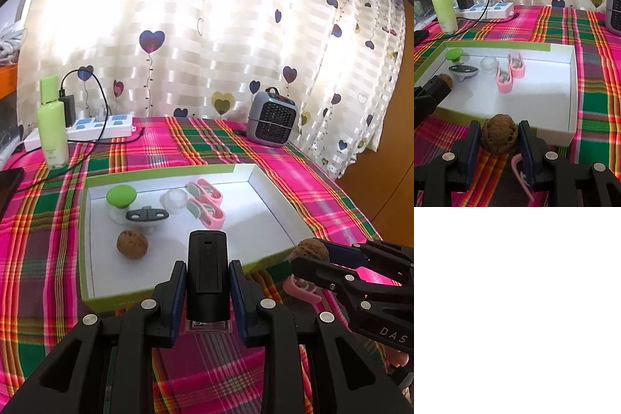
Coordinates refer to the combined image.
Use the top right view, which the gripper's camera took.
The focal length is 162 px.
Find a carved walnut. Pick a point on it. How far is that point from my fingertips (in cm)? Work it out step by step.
Where the fingertips would meet: pixel (499, 129), depth: about 12.9 cm
Carved walnut: pixel (499, 134), depth: about 10.1 cm
Ahead = object depth - fingertip depth = 10.1 - 12.9 = -2.8 cm
Right of the fingertips: about 0.0 cm
Down from the fingertips: about -0.4 cm
Total distance = sqrt(ahead^2 + right^2 + down^2) = sqrt((-2.8)^2 + 0.0^2 + (-0.4)^2) = 2.8 cm
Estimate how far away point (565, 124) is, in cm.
17.4
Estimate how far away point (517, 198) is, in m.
0.127
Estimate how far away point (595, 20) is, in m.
0.358
